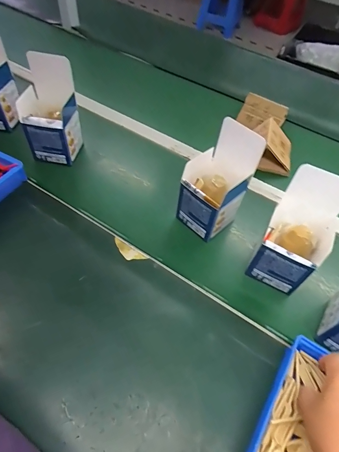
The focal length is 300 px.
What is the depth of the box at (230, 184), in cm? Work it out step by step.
Edge pixels: (240, 123), (192, 231)
Real size ≈ 20.0 cm
Apparent size = √((240 − 192)² + (231 − 123)²) = 118 px
Distance = focal length × real size ÷ apparent size = 300 × 20.0 ÷ 118 = 50.8 cm
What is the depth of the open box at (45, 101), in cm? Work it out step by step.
Edge pixels: (38, 52), (56, 164)
Real size ≈ 21.8 cm
Apparent size = √((56 − 38)² + (164 − 52)²) = 113 px
Distance = focal length × real size ÷ apparent size = 300 × 21.8 ÷ 113 = 57.9 cm
